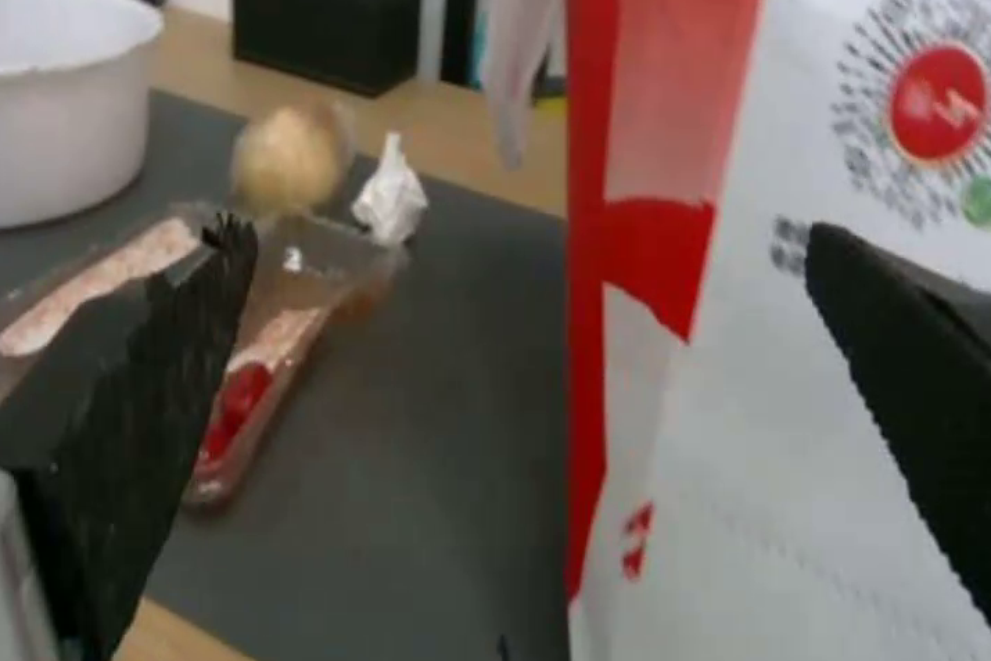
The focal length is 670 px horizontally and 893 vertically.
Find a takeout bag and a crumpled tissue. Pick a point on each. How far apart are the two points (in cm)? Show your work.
Takeout bag: pixel (869, 207), depth ≈ 17.3 cm
Crumpled tissue: pixel (388, 194), depth ≈ 50.8 cm
Gap in the image plane ≈ 17.2 cm
Depth gap = 50.8 - 17.3 = 33.5 cm
Straight-line distance = √(gap in the image plane² + depth gap²) = √(17.2² + 33.5²) = 37.7 cm
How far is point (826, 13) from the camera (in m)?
0.170
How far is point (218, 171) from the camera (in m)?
0.582
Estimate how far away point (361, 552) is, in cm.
31.2
